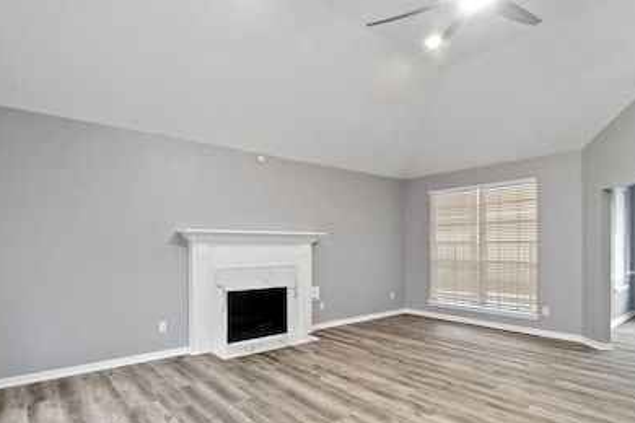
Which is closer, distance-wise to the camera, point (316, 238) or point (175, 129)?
point (175, 129)

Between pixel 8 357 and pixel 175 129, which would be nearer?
pixel 8 357

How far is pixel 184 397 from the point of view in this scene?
2.91 m

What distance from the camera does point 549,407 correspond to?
288 cm

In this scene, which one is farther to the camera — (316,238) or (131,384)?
(316,238)

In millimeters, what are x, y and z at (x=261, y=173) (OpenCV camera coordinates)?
(-850, -513, 5152)

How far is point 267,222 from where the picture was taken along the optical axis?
5.17 metres

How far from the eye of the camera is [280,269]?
499 centimetres

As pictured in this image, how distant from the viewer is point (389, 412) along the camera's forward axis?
2726 millimetres

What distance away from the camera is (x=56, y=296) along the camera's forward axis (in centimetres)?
335

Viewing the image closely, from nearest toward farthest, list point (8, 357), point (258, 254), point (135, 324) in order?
point (8, 357) < point (135, 324) < point (258, 254)

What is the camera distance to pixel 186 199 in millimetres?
4370

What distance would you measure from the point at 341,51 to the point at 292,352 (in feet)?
11.7

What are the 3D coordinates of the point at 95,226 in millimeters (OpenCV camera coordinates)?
(-2425, 190, 3662)

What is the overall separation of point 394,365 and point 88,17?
14.4 feet

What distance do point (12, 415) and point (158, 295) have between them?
5.63 feet

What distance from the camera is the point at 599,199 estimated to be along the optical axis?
15.8 feet

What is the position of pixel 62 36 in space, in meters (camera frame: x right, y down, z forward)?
(-2.16, -1.45, 2.98)

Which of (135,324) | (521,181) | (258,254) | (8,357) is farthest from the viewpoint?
(521,181)

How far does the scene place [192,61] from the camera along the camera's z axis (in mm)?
3585

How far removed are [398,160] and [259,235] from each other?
305 cm

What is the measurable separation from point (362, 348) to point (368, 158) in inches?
125

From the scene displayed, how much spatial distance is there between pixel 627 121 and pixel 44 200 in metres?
6.48
